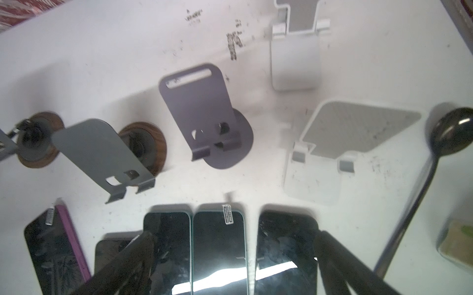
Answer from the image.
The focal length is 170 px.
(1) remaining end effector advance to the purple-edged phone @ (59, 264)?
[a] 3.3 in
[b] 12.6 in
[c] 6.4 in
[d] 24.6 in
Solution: a
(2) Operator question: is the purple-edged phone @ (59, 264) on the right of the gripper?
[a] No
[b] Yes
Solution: a
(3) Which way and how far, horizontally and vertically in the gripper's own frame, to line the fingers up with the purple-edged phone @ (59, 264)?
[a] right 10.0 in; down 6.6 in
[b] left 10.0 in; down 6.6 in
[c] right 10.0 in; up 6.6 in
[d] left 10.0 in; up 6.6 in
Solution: b
